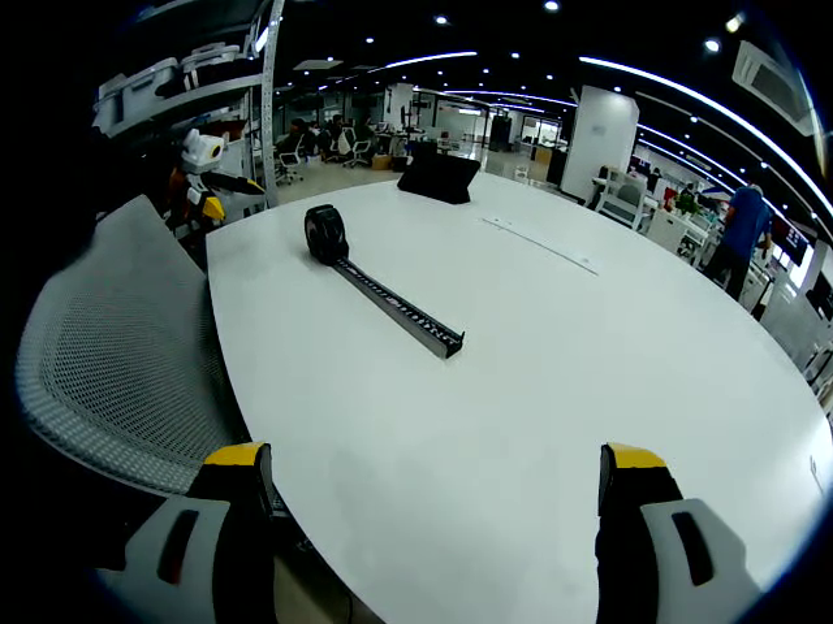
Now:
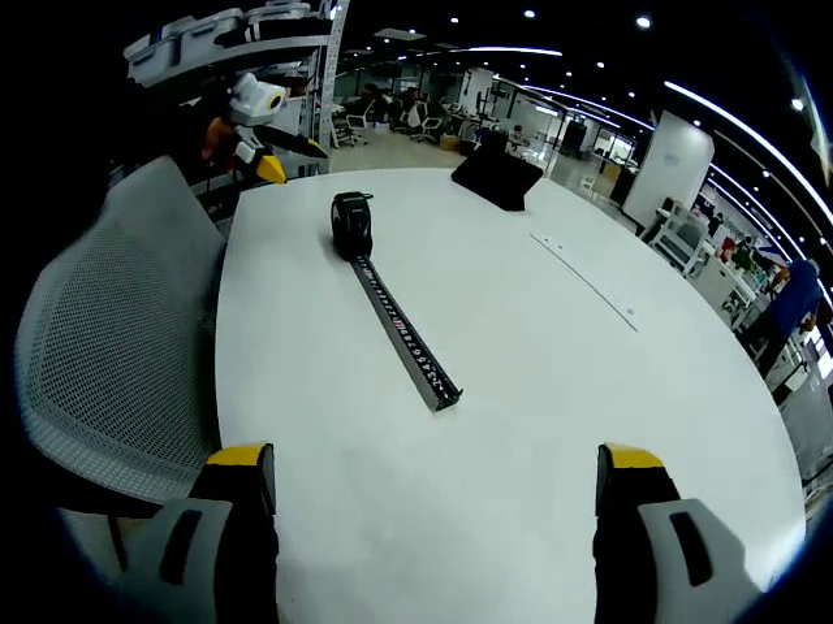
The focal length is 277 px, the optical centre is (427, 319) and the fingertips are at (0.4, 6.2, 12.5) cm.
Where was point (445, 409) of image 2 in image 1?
[452, 356]
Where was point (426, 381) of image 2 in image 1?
[431, 336]
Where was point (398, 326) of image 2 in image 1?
[392, 303]
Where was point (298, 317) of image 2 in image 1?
[298, 316]
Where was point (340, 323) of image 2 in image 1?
[338, 312]
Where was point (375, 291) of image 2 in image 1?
[363, 283]
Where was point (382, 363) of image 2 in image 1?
[384, 336]
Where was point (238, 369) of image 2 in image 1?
[251, 368]
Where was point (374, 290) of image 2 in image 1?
[361, 282]
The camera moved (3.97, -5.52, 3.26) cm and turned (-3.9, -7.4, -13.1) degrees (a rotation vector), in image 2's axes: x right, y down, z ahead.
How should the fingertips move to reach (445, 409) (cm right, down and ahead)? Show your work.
Same point in image 1: (452, 356)
Lens distortion: small
With the camera's turn undone = (452, 356) rotated by (3.9, 7.4, 13.1) degrees = (481, 346)
Shift in y = 346 − 409 = -63 px
Pixels from centre = 346 − 319 = 27 px
Depth = (focal length × move down − pixels from centre × move ahead) / shift = (277 × (-5.52) − 27 × 3.26) / (-63) = (-1529.04 − 88.02) / (-63) = -1617.06 / (-63) = 25.7 cm
Right of the camera ≈ 1.8 cm
Down from the camera ≈ 8.7 cm
From the fingertips = (right, down, depth) − fingertips = (1.8, 8.7, 25.7) − (0.4, 6.2, 12.5) = (1.4, 2.5, 13.2) cm
Between the fingers? no
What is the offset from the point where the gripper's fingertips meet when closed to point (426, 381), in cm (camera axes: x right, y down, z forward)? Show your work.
Same point in image 1: (431, 336)
Lens distortion: small
With the camera's turn undone = (431, 336) rotated by (3.9, 7.4, 13.1) degrees = (465, 322)
Shift in y = 322 − 381 = -59 px
Pixels from centre = 322 − 319 = 3 px
Depth = (focal length × move down − pixels from centre × move ahead) / shift = (277 × (-5.52) − 3 × 3.26) / (-59) = (-1529.04 − 9.78) / (-59) = -1538.82 / (-59) = 26.1 cm
Right of the camera = (x − centre x) × depth / focal length = (426 − 427) × 26.1 / 277 = -0.1 cm
Down from the camera = (y − centre y) × depth / focal length = (381 − 319) × 26.1 / 277 = 5.8 cm
From the fingertips = (right, down, depth) − fingertips = (-0.1, 5.8, 26.1) − (0.4, 6.2, 12.5) = (-0.5, -0.4, 13.6) cm
Between the fingers? no
